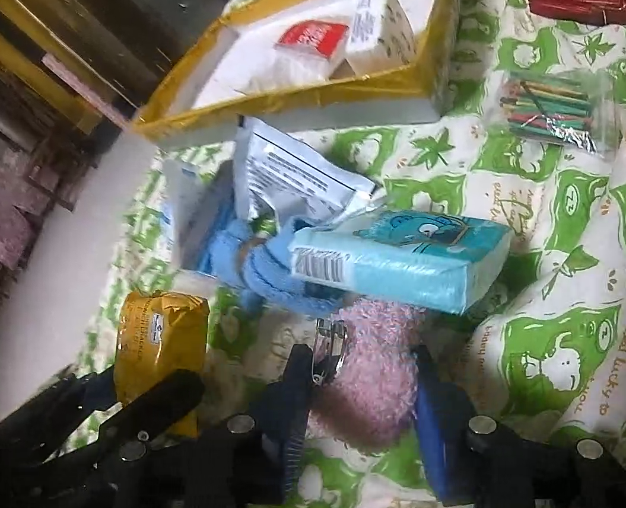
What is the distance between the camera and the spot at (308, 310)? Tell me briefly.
From the viewpoint of this photo, the spot at (308, 310) is 162 millimeters away.
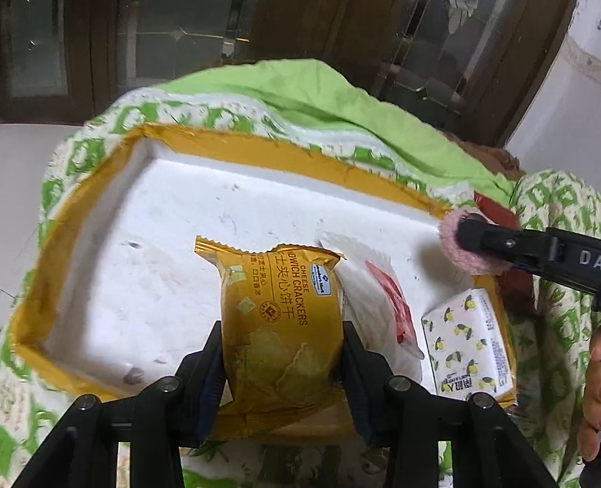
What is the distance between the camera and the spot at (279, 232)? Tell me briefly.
From the viewpoint of this photo, the spot at (279, 232) is 215 millimeters away.
